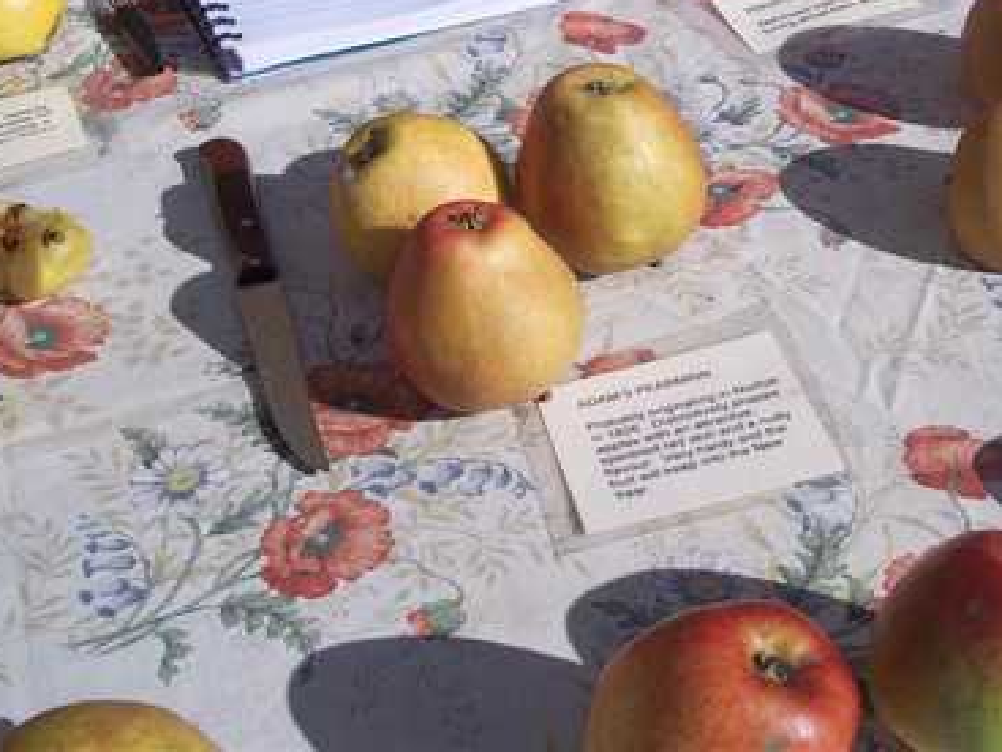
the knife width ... 0.7 inches
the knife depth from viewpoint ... 34.2 inches
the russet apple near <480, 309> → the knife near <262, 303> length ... 4.3 inches
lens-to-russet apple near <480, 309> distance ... 31.6 inches
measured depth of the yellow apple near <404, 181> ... 33.6 inches
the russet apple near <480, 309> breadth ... 2.7 inches
